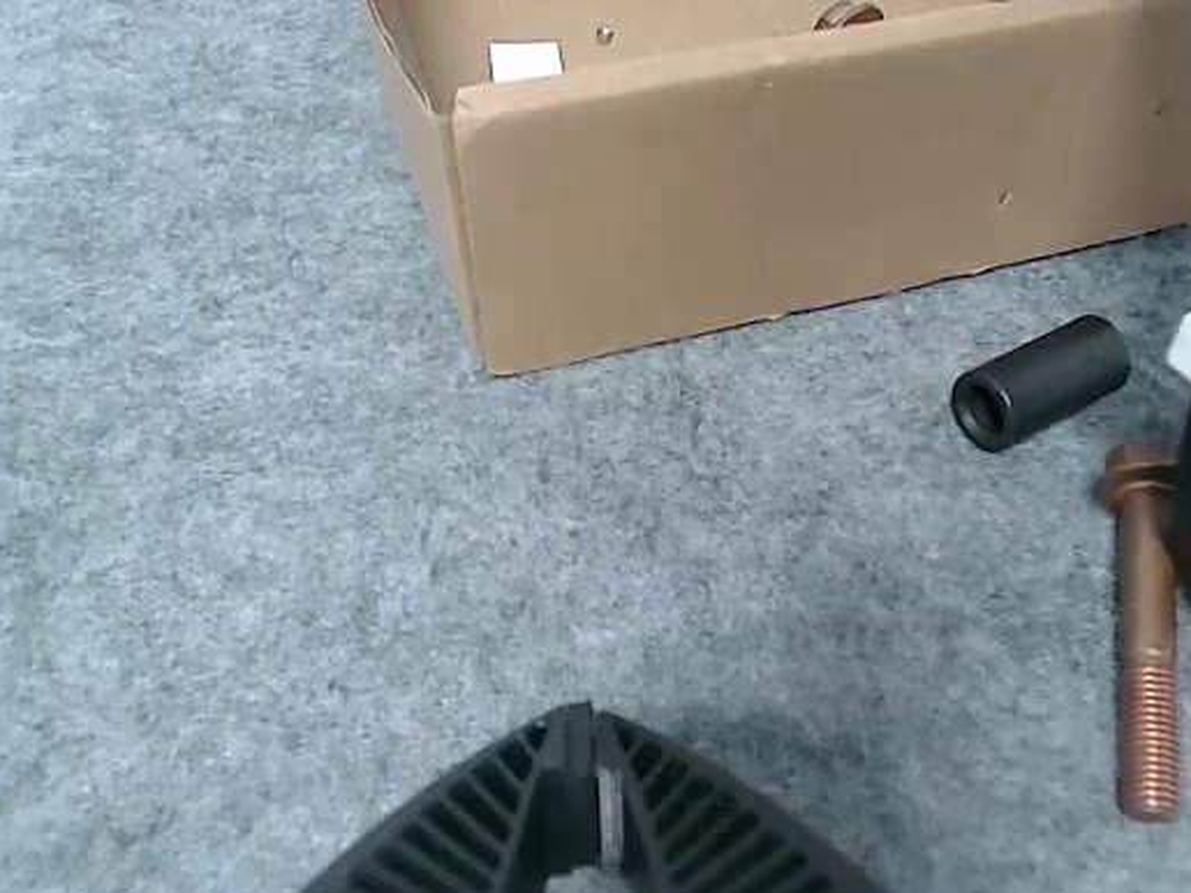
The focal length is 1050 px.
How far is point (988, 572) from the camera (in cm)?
20.5
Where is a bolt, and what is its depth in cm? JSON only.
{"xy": [1143, 635], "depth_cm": 19.0}
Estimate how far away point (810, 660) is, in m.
0.195
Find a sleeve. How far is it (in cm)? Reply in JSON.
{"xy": [1039, 385], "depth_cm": 21.0}
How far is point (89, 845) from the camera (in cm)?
17.3
